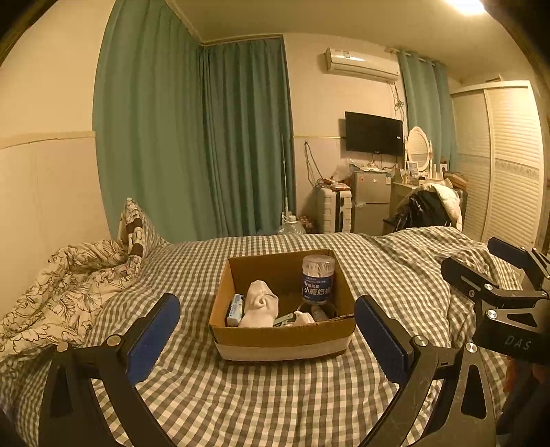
Operator: Which of the checked bed seen at (241, 406) and pixel (108, 127) is at the greater distance from the camera?
Robot: My answer is pixel (108, 127).
Operator: Which of the box seen at (282, 339) and pixel (157, 344) is at the greater distance from the camera?
Robot: My answer is the box seen at (282, 339).
Operator: Which of pixel (412, 222) and pixel (194, 362) is at the greater distance from the camera?
Robot: My answer is pixel (412, 222).
Operator: Which of pixel (256, 395) and pixel (194, 235) is at the greater distance from the camera?
Robot: My answer is pixel (194, 235).
Operator: Please report the distance between the lens and pixel (281, 103). (in millimetres)
Robot: 1947 mm.
